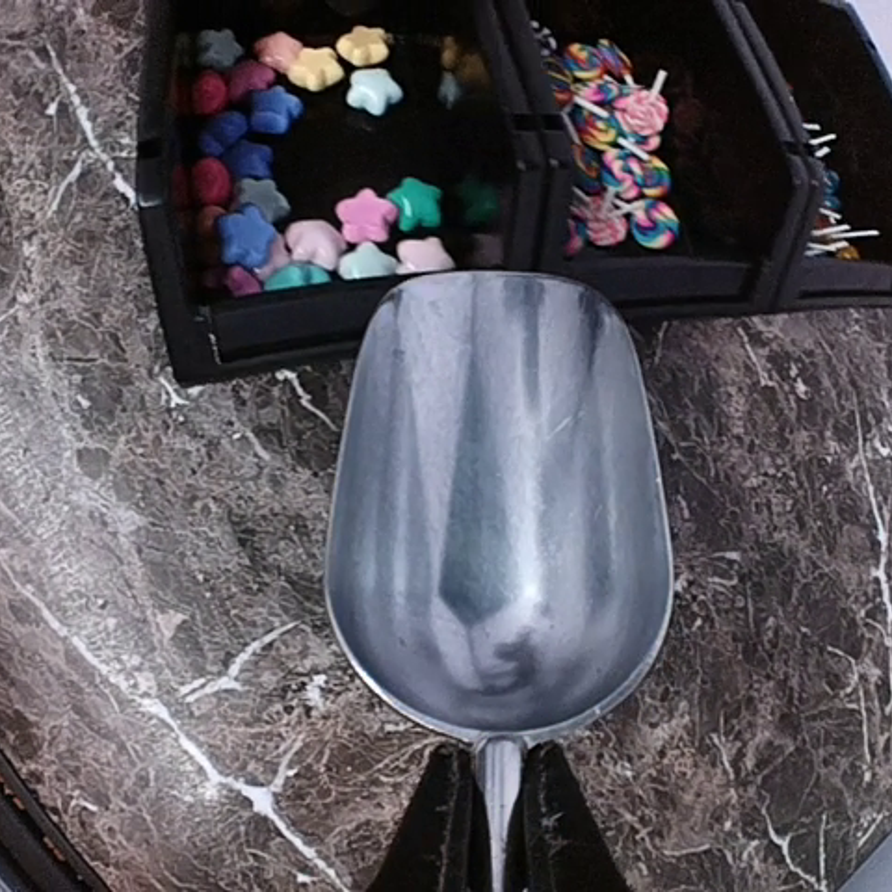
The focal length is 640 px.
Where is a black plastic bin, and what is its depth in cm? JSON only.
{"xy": [814, 47], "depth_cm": 29.3}
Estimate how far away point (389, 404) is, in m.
0.118
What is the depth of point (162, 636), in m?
0.269
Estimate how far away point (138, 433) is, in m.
0.269
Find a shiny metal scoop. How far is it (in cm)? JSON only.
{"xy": [500, 558], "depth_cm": 10.6}
